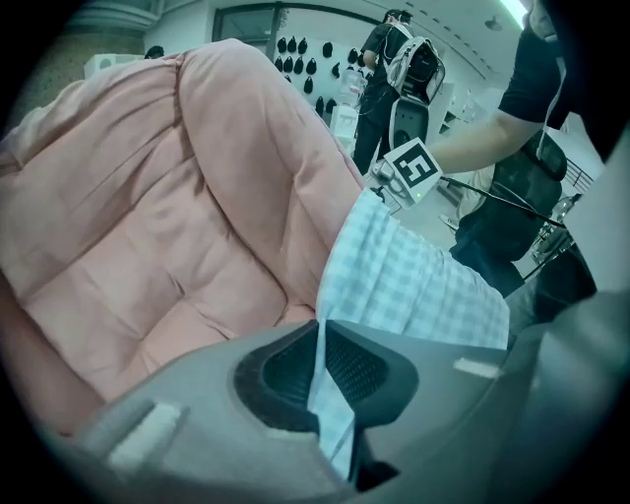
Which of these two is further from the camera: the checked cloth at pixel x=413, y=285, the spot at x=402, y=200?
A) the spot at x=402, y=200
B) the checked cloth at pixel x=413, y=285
A
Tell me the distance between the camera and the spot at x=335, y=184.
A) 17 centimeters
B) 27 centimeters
A
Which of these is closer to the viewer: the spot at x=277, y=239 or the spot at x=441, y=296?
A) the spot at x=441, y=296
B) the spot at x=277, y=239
A
